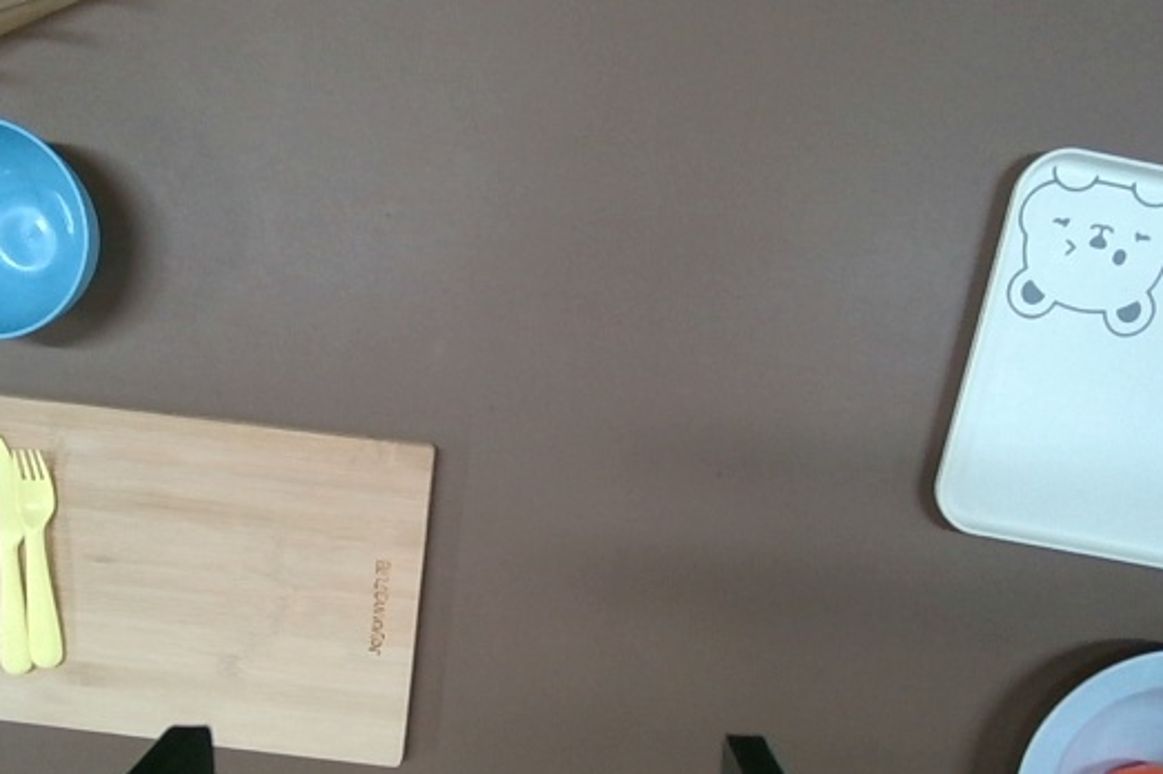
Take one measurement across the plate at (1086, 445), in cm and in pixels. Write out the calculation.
Real size ≈ 26.7 cm
Opposite edges: (1078, 550), (1147, 163)
Size in pixels = √((1147 − 1078)² + (550 − 163)²) = 393 px
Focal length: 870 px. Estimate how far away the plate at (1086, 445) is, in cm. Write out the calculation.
Depth = focal length × real size / size in pixels = 870 × 26.7 / 393 = 59.1 cm
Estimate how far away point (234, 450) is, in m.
0.592
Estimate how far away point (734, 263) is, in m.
0.585
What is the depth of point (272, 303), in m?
0.588
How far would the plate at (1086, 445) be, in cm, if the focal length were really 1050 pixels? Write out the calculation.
Depth = focal length × real size / size in pixels = 1050 × 26.7 / 393 = 71.3 cm
